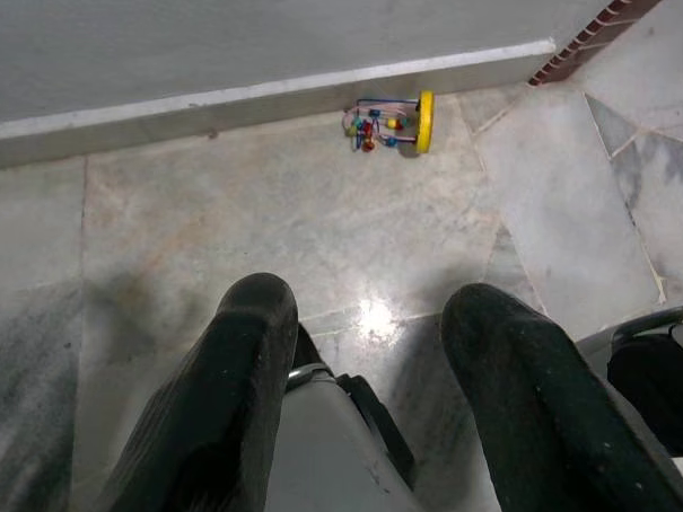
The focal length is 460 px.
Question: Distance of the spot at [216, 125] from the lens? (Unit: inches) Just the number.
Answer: 25.2

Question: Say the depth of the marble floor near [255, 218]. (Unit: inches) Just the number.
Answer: 25.6

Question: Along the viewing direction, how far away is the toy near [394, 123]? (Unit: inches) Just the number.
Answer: 26.4

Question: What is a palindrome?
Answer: A palindrome is a word or phrase that reads the same forwards and backwards.

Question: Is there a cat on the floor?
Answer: No, there isn't.

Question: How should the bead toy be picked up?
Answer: Grip its yellow base gently.

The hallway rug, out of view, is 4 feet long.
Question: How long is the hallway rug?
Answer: The hallway rug is 4 feet long.

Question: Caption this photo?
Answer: A colorful bead toy lies on a marble floor between two dark gripper fingers.

